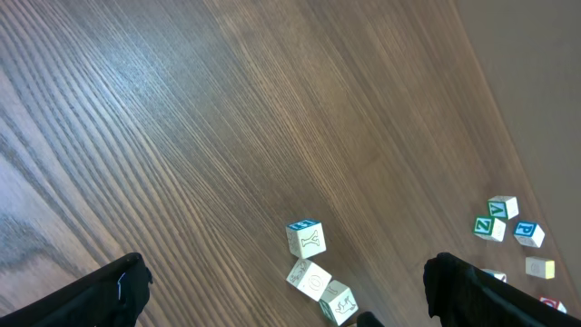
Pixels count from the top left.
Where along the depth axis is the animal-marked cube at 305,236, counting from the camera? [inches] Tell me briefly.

The estimated depth of the animal-marked cube at 305,236 from the camera is 11.8 in.

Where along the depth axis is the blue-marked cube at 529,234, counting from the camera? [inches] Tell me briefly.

The estimated depth of the blue-marked cube at 529,234 from the camera is 19.4 in.

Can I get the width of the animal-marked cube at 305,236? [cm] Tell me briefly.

Measured across, the animal-marked cube at 305,236 comes to 3.9 cm.

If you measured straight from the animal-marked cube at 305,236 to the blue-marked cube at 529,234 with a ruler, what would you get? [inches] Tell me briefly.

Straight-line distance, the animal-marked cube at 305,236 to the blue-marked cube at 529,234: 17.3 in.

